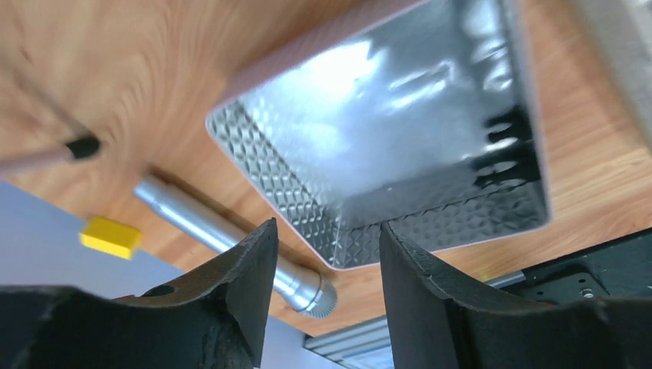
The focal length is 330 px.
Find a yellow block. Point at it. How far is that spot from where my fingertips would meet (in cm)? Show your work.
Where the fingertips would meet: pixel (328, 226), depth ≈ 14.9 cm
Yellow block: pixel (107, 236), depth ≈ 34.9 cm
Ahead = object depth - fingertip depth = 34.9 - 14.9 = 20.0 cm
Right of the fingertips ≈ -23.7 cm
Down from the fingertips ≈ 3.4 cm
Straight-line distance = sqrt(ahead^2 + right^2 + down^2) = sqrt(20.0^2 + (-23.7)^2 + 3.4^2) = 31.2 cm
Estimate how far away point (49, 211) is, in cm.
36.6
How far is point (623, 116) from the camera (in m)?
0.213
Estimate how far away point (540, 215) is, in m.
0.220
